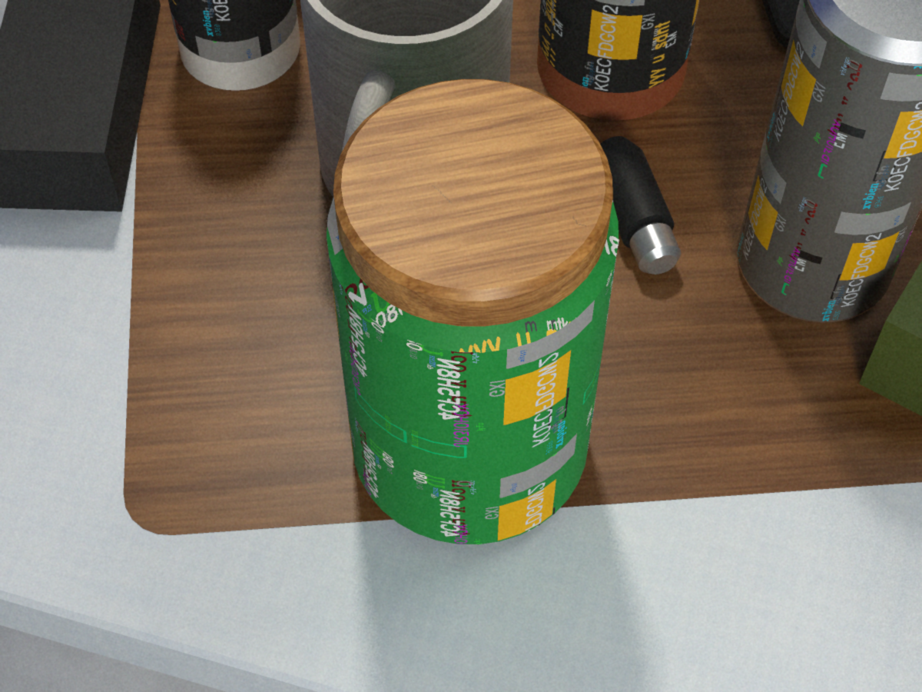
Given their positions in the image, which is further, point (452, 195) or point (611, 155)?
point (611, 155)

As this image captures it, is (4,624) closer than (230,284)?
Yes

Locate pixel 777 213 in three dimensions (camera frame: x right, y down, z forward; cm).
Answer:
(9.9, -4.1, 49.0)

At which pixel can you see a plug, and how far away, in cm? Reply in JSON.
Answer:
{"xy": [641, 207], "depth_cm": 52.9}

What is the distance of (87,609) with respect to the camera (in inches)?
18.61

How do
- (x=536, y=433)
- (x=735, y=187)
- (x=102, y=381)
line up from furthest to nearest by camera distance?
1. (x=735, y=187)
2. (x=102, y=381)
3. (x=536, y=433)

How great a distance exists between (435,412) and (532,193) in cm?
6.5

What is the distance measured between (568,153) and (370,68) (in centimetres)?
10.9

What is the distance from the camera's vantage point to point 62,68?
543 mm

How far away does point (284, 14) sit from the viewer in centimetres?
56.4

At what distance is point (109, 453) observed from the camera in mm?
501

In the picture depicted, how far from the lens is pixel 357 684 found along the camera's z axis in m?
0.460

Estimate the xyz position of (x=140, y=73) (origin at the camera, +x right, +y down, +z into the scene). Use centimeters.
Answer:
(-11.6, -9.9, 57.3)

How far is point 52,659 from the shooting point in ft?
4.315

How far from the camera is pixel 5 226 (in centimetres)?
54.8

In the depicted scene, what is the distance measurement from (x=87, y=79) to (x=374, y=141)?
187mm

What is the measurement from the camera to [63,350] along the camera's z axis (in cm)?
52.1

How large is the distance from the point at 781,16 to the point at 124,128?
24.5 cm
